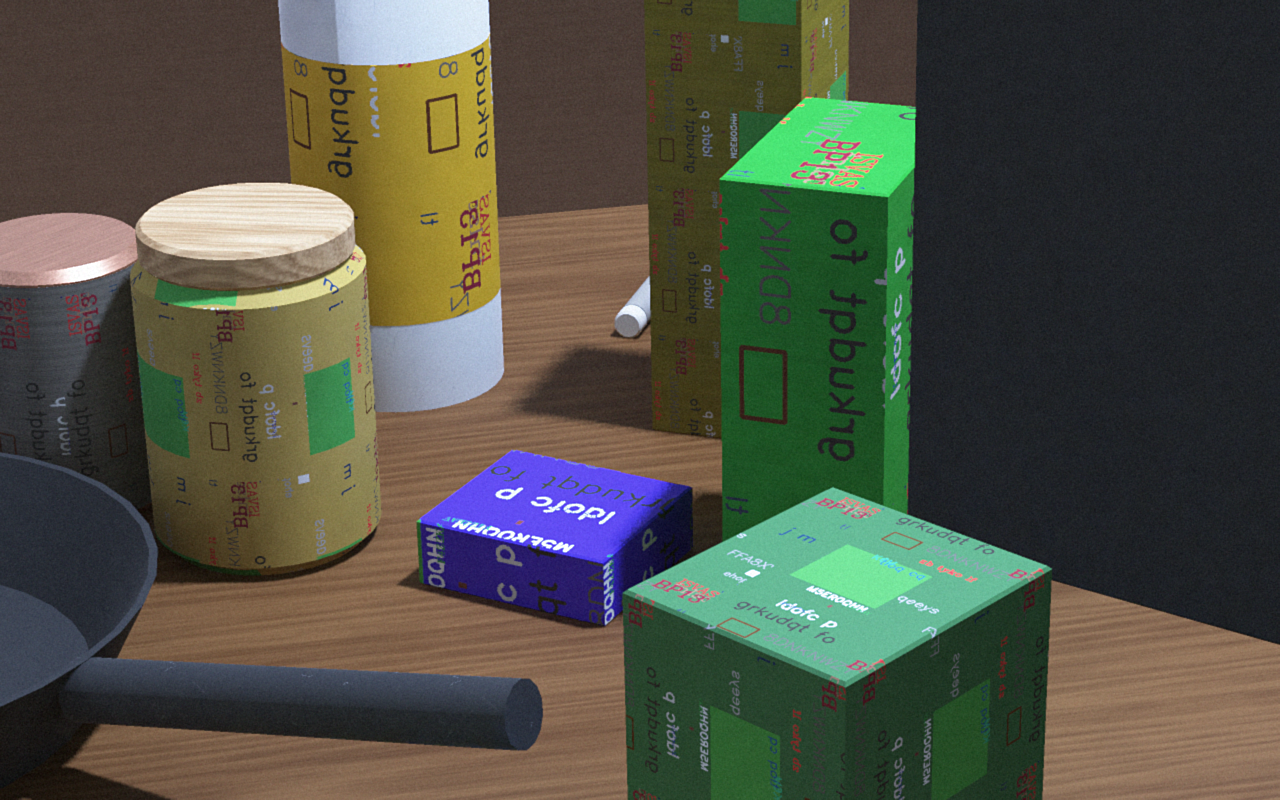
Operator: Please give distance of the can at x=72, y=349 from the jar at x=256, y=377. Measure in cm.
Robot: Estimated: 8.8 centimeters.
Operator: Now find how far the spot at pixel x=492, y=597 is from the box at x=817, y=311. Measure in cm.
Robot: I'd say 17.1 centimeters.
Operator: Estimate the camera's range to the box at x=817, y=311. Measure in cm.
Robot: That's 98.9 centimeters.
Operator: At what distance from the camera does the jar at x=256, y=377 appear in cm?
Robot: Estimated at 104.2 centimeters.
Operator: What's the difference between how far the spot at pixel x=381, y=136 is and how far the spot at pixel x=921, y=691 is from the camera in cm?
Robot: About 56.6 centimeters.
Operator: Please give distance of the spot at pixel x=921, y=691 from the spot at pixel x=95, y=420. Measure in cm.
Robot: About 56.7 centimeters apart.
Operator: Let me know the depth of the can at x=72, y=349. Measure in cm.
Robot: 108.5 centimeters, roughly.
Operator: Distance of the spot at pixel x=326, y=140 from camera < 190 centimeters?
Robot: yep
